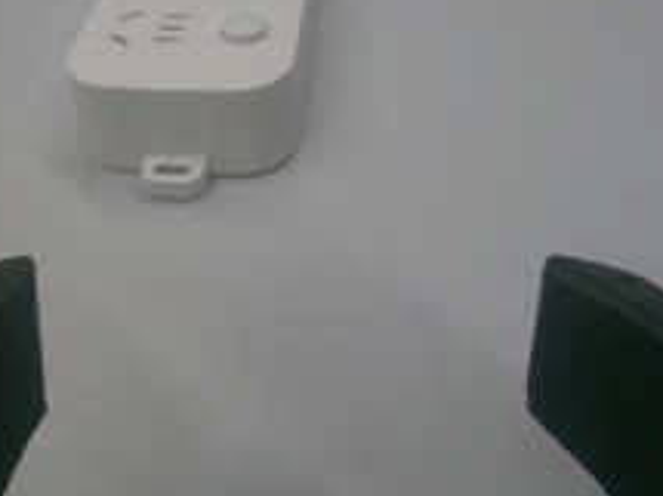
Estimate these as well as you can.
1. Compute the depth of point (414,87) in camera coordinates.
235mm.
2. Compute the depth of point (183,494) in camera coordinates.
136mm.
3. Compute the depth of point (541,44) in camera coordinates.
255mm.
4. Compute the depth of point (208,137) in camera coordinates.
187mm.
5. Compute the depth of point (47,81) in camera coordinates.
229mm.
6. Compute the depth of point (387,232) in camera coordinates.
190mm.
